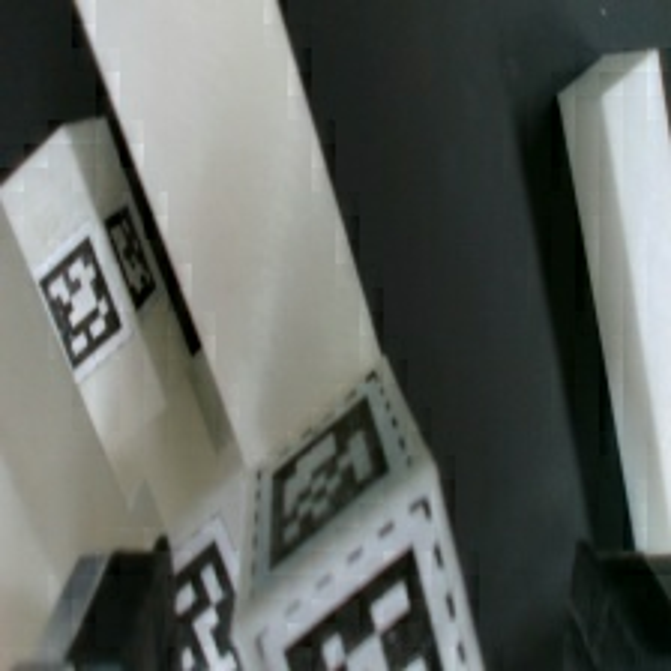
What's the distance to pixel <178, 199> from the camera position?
The camera sees pixel <178, 199> at a depth of 9 cm.

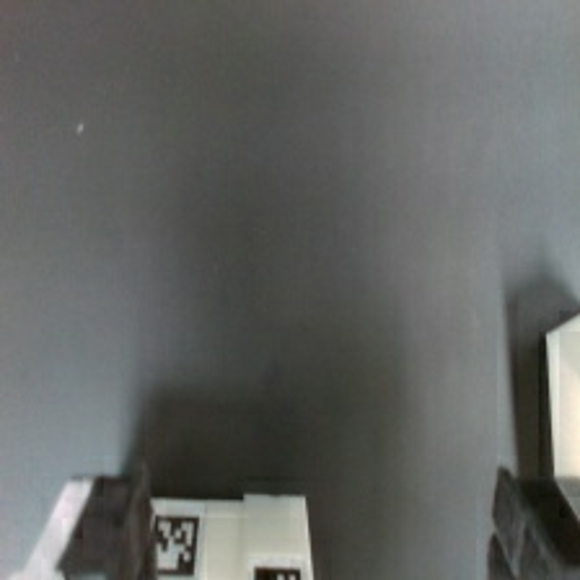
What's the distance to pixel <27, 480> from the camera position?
The camera sees pixel <27, 480> at a depth of 19 cm.

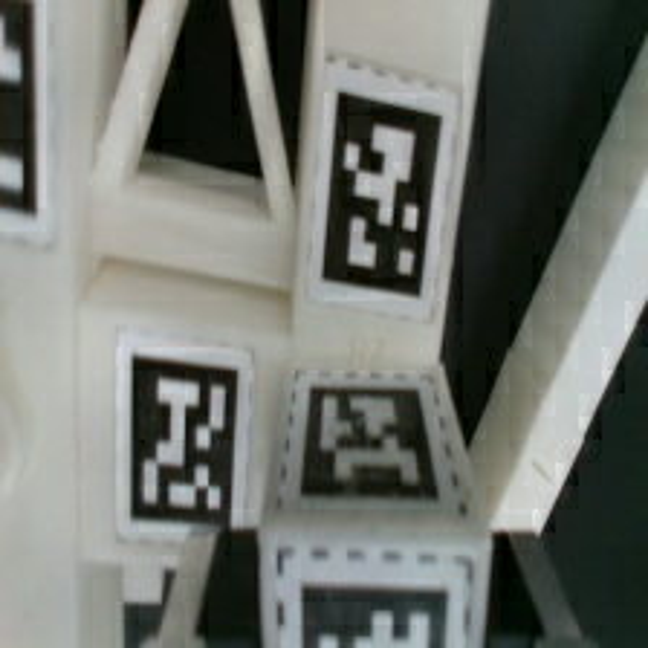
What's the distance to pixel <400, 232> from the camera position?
The camera sees pixel <400, 232> at a depth of 10 cm.

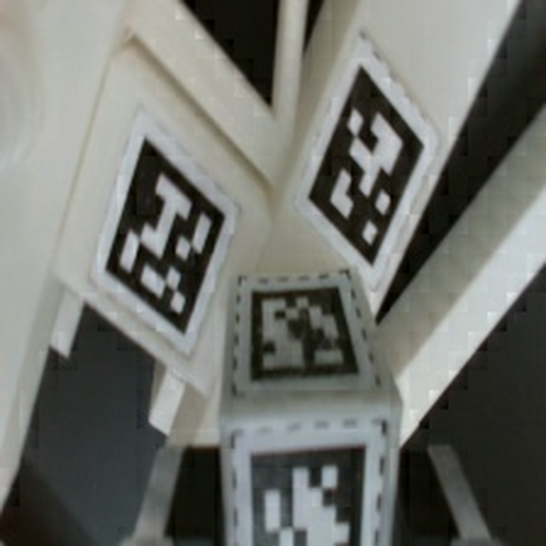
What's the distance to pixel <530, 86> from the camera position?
The camera sees pixel <530, 86> at a depth of 19 cm.

